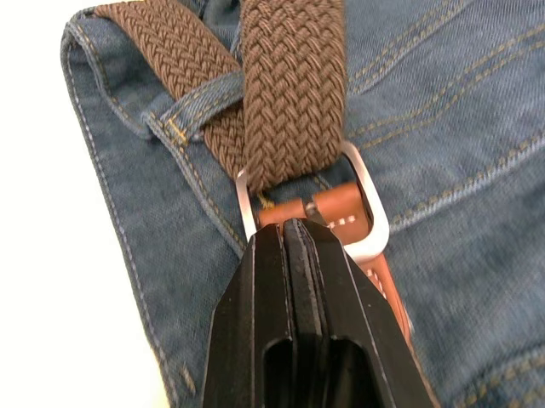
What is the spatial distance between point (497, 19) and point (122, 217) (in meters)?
0.163

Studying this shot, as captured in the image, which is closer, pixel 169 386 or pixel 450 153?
pixel 169 386

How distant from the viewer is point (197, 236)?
109 mm

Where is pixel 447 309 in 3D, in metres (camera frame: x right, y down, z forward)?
(0.047, 0.029, 0.089)

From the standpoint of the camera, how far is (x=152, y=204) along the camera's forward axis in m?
0.118

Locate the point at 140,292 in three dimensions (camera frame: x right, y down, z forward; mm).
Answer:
(-40, 28, 102)

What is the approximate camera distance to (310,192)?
109mm

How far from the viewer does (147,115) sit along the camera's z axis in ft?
0.407

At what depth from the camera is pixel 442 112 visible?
0.120m

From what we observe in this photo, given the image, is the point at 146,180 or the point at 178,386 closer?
the point at 178,386

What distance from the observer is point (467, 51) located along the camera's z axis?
13.1cm

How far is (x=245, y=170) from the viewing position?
0.338 ft

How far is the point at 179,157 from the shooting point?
117 millimetres

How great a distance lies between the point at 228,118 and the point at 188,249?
46 mm

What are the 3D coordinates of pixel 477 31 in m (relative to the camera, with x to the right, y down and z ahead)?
(0.083, -0.069, 0.134)

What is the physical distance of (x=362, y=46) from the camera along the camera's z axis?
0.492ft

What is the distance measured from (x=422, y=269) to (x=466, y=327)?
18 mm

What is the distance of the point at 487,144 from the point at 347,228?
58 millimetres

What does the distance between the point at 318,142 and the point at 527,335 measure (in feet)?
0.235

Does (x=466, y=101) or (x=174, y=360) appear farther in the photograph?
(x=466, y=101)

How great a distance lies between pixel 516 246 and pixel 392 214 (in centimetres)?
3.4
